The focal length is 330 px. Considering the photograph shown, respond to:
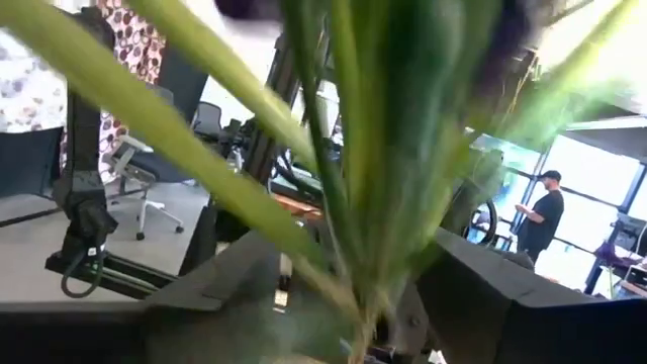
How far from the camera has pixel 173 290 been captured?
0.203 ft

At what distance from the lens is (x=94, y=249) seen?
0.569m

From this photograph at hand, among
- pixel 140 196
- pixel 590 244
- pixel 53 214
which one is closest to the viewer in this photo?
pixel 53 214

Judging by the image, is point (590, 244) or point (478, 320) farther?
point (590, 244)

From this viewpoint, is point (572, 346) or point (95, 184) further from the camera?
point (95, 184)

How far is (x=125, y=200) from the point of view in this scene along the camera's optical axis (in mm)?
2957

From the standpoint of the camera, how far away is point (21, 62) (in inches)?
81.25

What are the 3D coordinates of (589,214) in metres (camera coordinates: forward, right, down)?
(3.653, 3.015, 0.398)

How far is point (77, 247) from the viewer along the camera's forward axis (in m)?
0.556

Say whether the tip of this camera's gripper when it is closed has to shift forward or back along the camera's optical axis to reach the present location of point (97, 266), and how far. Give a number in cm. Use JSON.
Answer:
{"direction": "forward", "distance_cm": 46.4}

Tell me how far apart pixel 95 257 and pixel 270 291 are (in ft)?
2.056

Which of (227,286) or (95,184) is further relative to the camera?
(95,184)

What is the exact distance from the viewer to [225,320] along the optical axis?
2.35 inches

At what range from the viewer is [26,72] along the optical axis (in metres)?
2.128

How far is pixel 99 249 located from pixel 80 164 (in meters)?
0.152

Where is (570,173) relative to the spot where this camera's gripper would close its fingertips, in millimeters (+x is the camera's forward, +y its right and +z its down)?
(3743, 2939, -89)

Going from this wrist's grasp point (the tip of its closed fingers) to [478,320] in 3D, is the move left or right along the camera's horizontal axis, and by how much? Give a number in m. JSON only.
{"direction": "right", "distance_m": 0.022}

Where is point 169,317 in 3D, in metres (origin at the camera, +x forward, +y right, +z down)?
(0.042, -0.020, 0.018)

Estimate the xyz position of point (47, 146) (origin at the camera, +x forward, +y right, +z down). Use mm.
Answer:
(2596, -2183, -264)

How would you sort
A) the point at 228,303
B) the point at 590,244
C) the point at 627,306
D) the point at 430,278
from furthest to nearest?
the point at 590,244 → the point at 430,278 → the point at 228,303 → the point at 627,306

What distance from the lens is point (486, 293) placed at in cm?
6.5

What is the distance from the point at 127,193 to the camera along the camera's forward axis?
3.037 metres

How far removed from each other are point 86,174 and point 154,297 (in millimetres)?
636

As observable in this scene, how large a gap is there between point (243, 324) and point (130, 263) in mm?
654

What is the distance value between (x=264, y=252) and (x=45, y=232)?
9.062 feet

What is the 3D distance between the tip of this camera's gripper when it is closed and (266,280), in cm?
3.6
